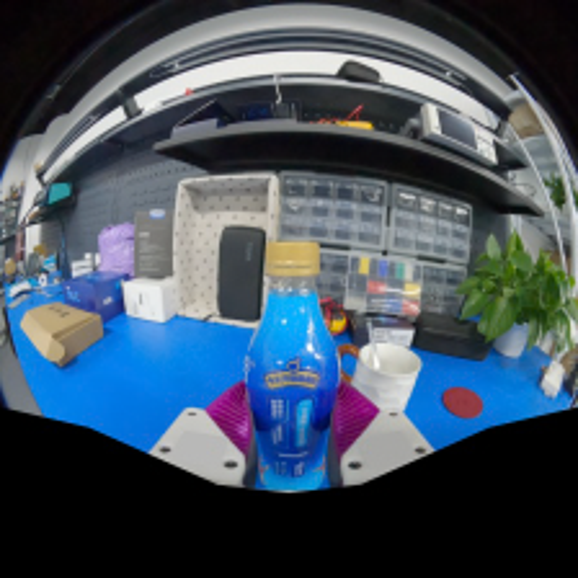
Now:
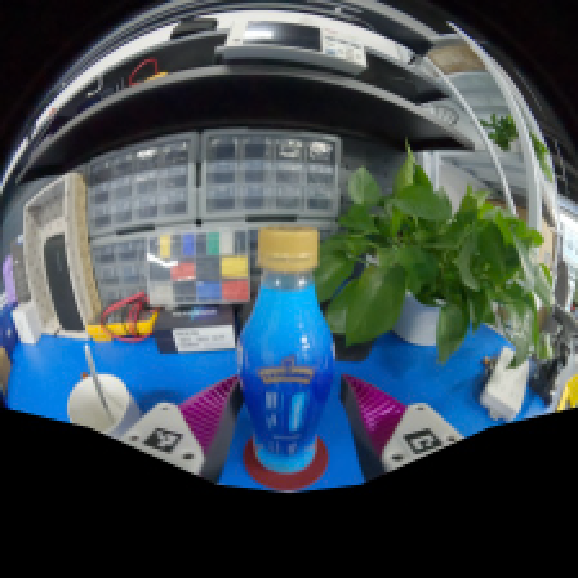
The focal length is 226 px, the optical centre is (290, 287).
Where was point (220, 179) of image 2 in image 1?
[404, 224]
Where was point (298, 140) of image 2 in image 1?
[449, 204]
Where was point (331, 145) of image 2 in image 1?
[467, 211]
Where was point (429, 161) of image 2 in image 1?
[515, 221]
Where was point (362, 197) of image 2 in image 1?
[493, 254]
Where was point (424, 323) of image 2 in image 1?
[513, 340]
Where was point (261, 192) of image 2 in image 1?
[428, 239]
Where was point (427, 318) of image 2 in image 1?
[515, 336]
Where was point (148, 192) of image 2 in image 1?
[347, 219]
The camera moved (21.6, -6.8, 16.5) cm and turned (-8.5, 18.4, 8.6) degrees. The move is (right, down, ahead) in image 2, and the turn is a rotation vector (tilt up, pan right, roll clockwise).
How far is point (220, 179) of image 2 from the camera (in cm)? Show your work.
Match in image 1: (404, 224)
Lens distortion: too large to triangulate
Depth by eye ≈ 37.0 cm
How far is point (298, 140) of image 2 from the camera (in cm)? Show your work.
Match in image 1: (449, 204)
Lens distortion: too large to triangulate
Depth by eye ≈ 37.3 cm
